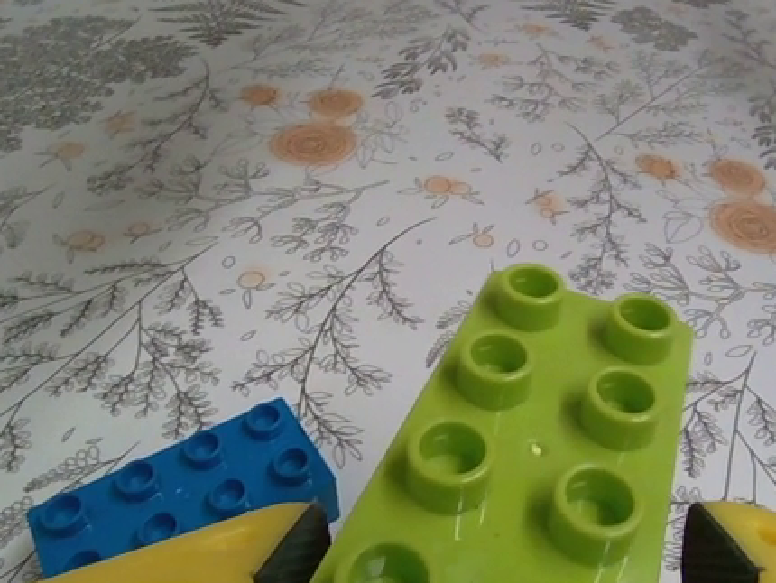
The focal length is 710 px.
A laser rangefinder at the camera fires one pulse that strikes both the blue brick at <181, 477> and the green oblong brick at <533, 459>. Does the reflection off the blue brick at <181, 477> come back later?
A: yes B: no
A

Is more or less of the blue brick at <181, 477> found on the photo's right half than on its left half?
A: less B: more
A

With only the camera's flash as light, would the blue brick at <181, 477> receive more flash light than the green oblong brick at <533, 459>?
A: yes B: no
B

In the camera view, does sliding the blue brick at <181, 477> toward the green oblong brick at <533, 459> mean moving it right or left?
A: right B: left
A

